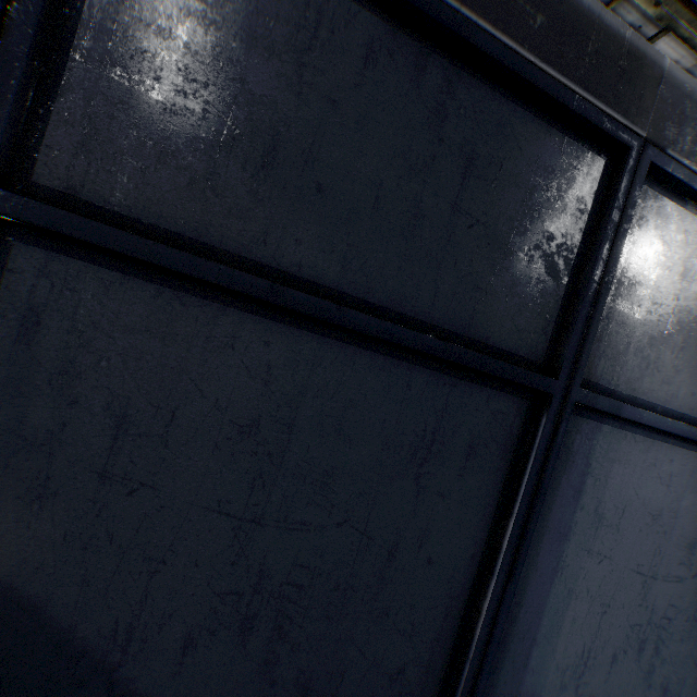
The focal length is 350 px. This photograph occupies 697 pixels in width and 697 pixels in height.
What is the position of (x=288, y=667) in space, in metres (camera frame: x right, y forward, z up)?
(-0.22, 1.24, -1.14)

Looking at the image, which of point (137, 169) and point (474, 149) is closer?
point (137, 169)

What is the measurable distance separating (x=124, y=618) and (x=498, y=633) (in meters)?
1.39

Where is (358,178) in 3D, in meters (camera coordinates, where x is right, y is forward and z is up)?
(0.03, 1.16, 0.57)

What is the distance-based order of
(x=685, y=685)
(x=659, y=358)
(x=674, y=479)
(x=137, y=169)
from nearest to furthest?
(x=137, y=169)
(x=659, y=358)
(x=674, y=479)
(x=685, y=685)

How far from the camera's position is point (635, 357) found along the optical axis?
158cm

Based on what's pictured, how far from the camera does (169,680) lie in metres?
1.13

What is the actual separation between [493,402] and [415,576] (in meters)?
0.75

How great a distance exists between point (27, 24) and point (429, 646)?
234 centimetres

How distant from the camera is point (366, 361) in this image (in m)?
1.22

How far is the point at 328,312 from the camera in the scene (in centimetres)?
111

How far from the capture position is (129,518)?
106cm

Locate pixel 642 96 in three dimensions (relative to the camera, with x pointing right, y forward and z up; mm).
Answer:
(1165, 1383, 1000)

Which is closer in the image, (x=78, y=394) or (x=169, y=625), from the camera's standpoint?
(x=78, y=394)

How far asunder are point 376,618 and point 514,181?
174 cm

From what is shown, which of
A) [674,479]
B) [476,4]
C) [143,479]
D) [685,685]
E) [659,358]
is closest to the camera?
[143,479]

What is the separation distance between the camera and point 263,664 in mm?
1217

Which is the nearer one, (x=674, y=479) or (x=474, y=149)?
(x=474, y=149)

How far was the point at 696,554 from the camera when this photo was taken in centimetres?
182

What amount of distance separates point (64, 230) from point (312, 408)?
84cm

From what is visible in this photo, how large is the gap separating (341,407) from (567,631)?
157 centimetres

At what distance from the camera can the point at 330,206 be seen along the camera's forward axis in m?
1.14

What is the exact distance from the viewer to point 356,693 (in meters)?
1.33
